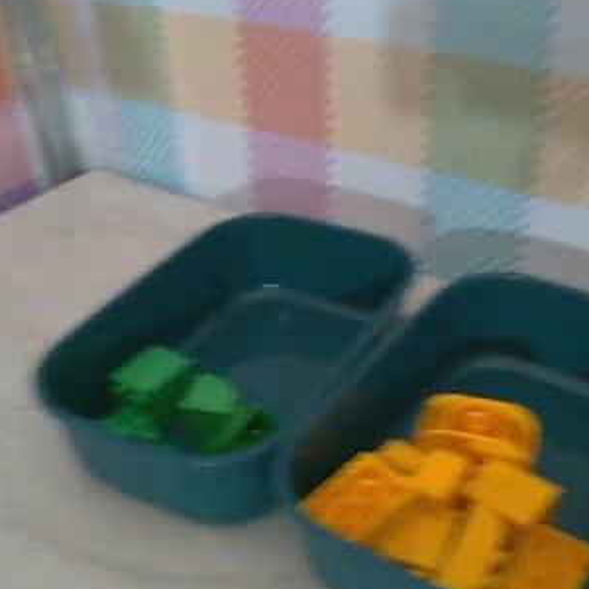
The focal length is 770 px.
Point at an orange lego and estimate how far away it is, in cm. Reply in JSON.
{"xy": [501, 485], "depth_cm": 39.6}
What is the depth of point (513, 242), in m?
0.58
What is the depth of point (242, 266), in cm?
57.5
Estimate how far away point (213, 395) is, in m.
0.46
